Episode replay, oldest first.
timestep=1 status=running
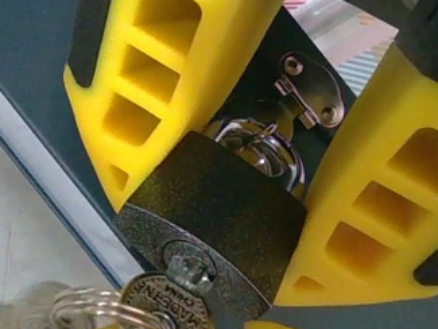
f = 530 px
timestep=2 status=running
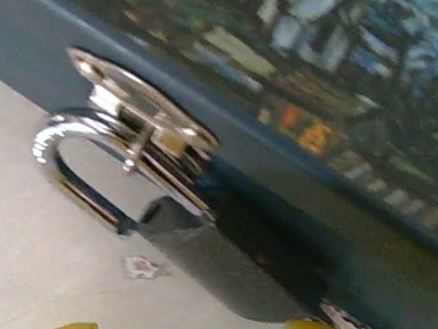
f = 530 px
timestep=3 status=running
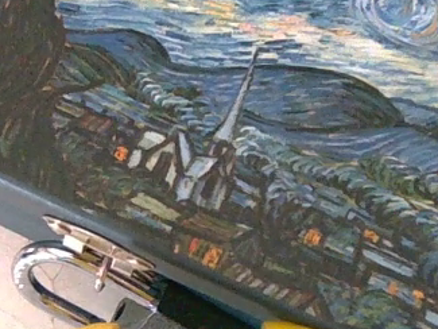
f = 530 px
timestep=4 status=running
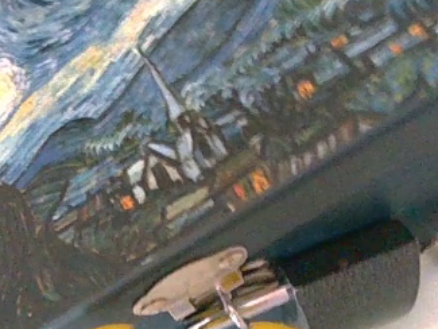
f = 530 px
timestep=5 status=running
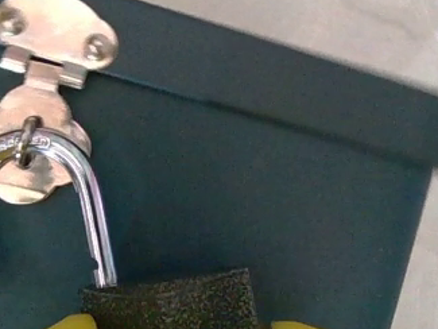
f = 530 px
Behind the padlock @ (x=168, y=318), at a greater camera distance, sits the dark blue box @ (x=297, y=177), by 2.1cm.
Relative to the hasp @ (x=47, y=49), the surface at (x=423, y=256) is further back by 15.5cm.
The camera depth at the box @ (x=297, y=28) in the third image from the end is 10.7cm.
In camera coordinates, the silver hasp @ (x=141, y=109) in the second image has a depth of 7.4cm.
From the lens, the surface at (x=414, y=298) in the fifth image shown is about 24.8cm away.
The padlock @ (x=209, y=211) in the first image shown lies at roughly 9.4cm from the camera.
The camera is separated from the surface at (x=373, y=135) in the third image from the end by 9.9cm.
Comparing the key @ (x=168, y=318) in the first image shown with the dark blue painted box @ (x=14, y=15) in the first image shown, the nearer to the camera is the key.
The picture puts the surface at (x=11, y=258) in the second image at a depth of 12.2cm.
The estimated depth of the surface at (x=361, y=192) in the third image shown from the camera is 9.5cm.
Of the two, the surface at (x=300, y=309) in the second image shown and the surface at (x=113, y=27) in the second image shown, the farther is the surface at (x=300, y=309) in the second image shown.
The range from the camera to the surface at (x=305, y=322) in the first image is 13.7cm.
